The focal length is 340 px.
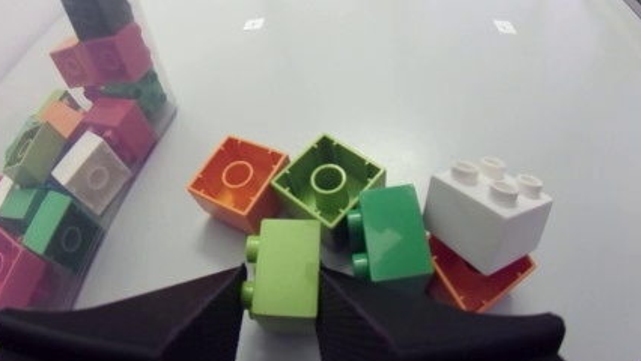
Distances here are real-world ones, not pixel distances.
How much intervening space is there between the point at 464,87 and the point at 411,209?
0.359ft

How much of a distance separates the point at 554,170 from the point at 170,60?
0.267 m

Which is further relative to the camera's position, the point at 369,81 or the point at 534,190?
the point at 369,81

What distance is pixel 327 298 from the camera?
0.087 meters

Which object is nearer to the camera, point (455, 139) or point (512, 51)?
point (455, 139)

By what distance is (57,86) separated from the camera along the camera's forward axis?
0.105 meters

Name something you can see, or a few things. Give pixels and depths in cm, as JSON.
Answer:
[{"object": "olive-green brick", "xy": [330, 181], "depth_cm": 13.4}, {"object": "lime-green brick", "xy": [288, 269], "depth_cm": 10.0}, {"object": "dark green brick", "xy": [390, 232], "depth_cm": 10.1}, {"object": "white brick", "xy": [491, 209], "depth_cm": 8.3}, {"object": "orange brick", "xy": [235, 182], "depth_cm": 13.9}]

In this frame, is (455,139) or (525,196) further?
(455,139)

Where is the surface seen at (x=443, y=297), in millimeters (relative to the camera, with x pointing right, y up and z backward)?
(41, -38, -103)

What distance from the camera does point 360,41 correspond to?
0.701 feet

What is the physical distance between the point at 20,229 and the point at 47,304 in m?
0.040

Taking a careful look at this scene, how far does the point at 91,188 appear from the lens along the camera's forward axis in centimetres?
13.6

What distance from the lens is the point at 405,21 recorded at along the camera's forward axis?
8.81 inches

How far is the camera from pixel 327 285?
0.088m

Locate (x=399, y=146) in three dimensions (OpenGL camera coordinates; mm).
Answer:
(38, 16, -160)

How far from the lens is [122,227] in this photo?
0.152 m

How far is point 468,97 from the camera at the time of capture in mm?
173

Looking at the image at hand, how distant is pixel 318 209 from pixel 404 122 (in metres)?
0.070
